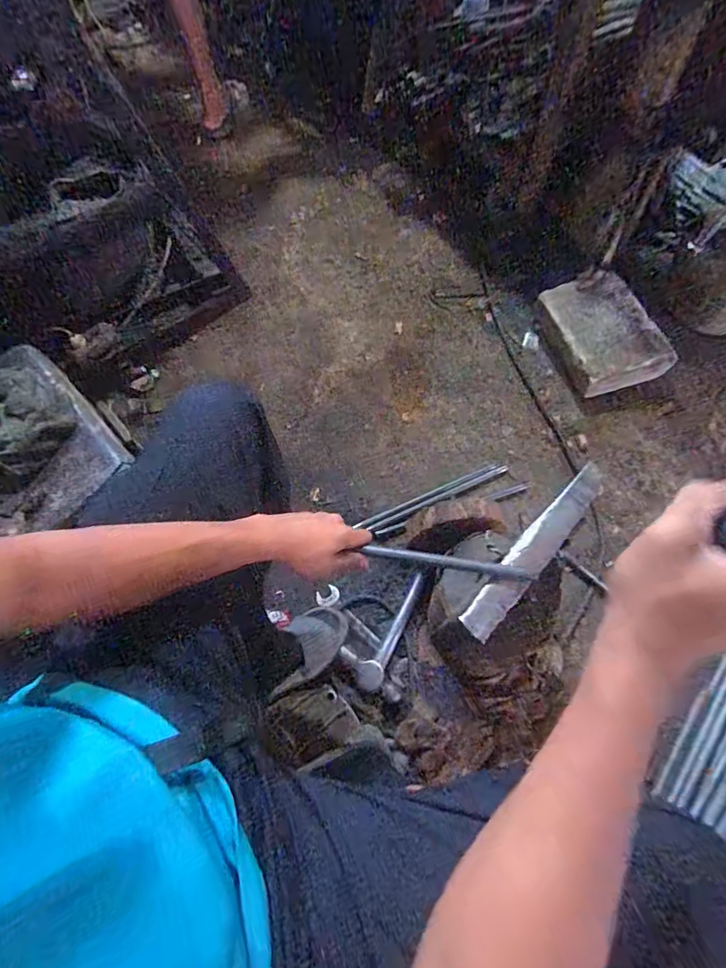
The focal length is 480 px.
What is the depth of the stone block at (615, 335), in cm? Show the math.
Endpoints: (572, 281), (634, 386)
Real size ≈ 28.3 cm
Apparent size = √((634 - 572)² + (386 - 281)²) = 122 px
Distance from the camera = focal length · real size / apparent size = 480 · 28.3 / 122 = 111.3 cm
